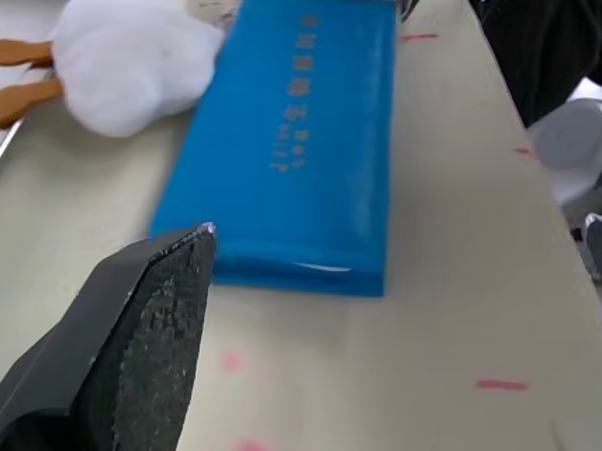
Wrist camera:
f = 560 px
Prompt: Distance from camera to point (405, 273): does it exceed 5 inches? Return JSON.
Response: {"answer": true}

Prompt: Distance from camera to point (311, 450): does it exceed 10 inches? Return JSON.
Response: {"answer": false}

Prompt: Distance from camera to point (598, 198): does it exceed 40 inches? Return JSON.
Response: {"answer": false}

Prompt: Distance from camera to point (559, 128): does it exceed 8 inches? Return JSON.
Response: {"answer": true}

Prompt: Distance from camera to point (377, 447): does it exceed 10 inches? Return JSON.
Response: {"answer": false}

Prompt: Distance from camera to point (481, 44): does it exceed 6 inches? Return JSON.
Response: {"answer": true}

